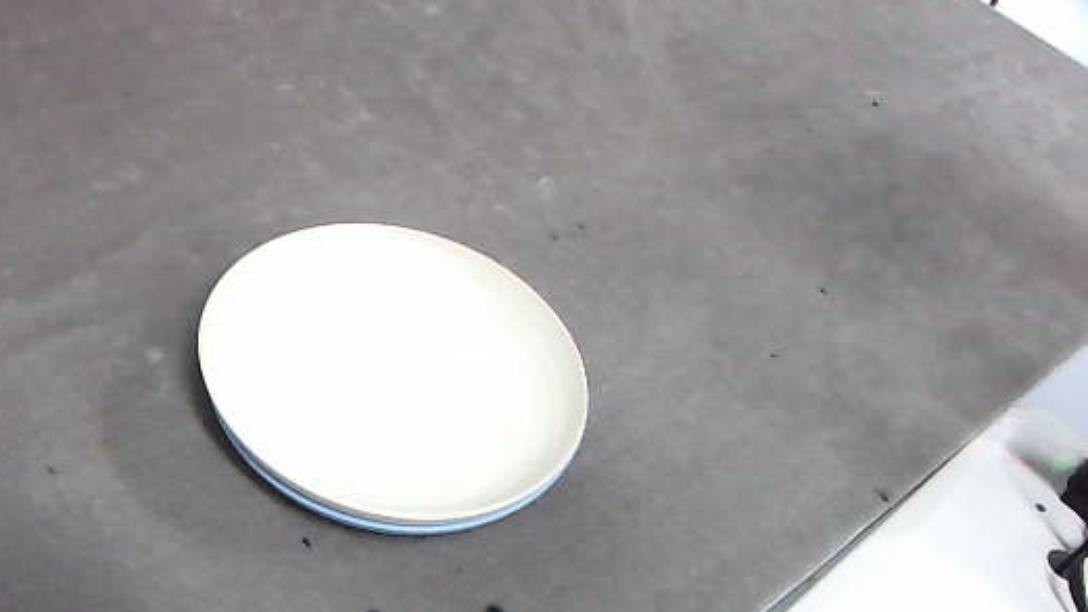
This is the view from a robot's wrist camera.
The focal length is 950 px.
Locate the dark speckled counter with one point. If something is missing from the image, reply absent. Answer: (x=3, y=222)
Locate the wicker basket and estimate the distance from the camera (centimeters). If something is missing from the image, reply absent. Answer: absent
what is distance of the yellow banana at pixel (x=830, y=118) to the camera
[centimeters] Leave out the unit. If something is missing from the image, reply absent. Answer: absent
